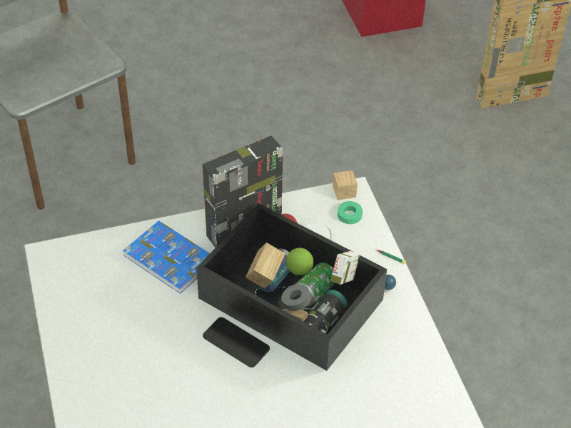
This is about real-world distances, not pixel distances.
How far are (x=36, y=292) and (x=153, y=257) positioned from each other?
0.303 metres

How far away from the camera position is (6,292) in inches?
142.74

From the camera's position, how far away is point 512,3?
3.917 meters

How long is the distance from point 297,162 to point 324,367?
1591 mm

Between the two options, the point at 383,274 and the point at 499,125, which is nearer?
the point at 383,274

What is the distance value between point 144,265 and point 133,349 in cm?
24.9

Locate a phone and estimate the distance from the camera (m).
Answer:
(236, 342), 2.619 m

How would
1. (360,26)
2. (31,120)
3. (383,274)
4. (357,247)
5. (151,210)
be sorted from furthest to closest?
(360,26) → (31,120) → (151,210) → (357,247) → (383,274)

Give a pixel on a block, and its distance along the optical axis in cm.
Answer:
(265, 265), 262.0 cm

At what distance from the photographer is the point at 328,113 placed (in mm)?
4249

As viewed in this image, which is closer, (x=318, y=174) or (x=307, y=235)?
(x=307, y=235)

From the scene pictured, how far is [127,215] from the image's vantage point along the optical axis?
3870 mm

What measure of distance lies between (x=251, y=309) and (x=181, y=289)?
0.724ft

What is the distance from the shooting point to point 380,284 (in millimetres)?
2647

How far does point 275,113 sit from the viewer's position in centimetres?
424.5

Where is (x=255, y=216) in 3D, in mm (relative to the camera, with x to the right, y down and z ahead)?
(-77, 6, 2761)

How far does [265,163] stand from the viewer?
2.702 m

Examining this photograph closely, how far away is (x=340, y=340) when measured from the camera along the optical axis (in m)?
2.565

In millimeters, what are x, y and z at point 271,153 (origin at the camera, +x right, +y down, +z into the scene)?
(-34, -149, 2690)
